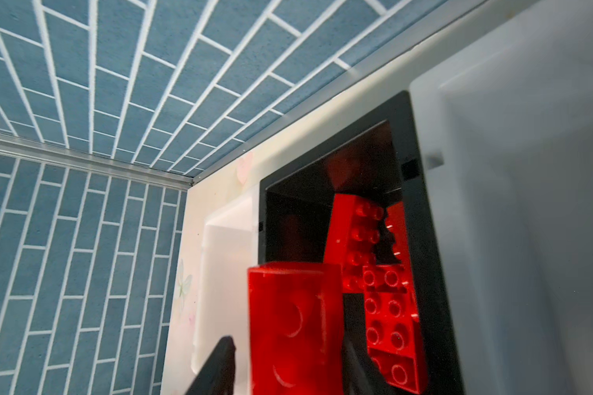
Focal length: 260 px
finger-to-red brick seen at column 292, row 341 gap ... 1.5 centimeters.
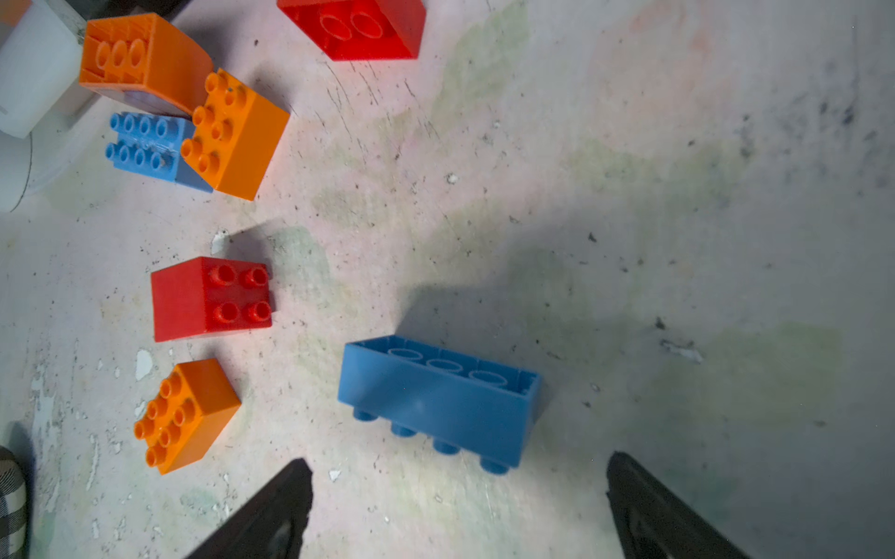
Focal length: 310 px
finger-to-blue lego gap ... 1.9 centimeters.
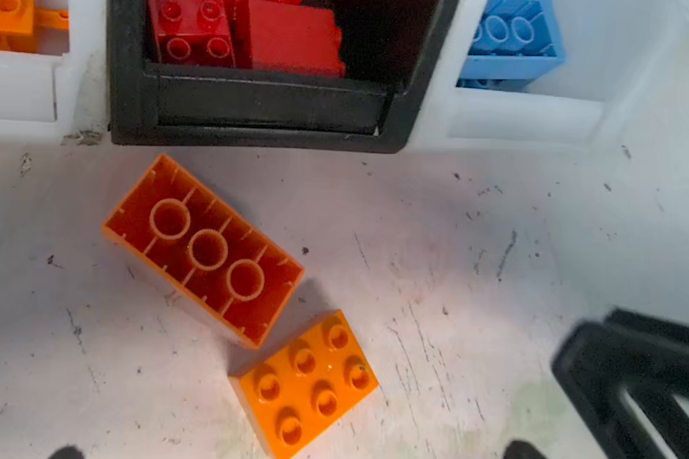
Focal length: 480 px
finger-to-long brick seen at column 203, row 250 gap ... 8.5 centimeters.
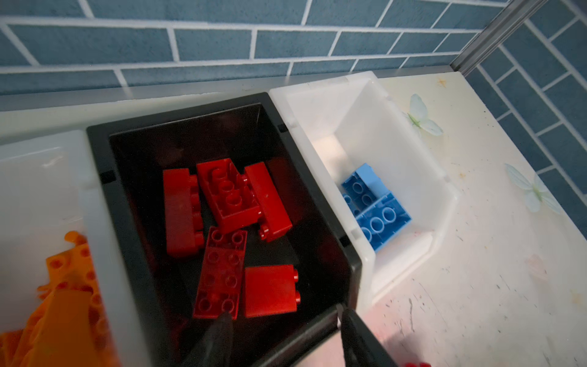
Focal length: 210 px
finger-to-white container seen at column 422, row 164 gap ... 17.5 centimeters.
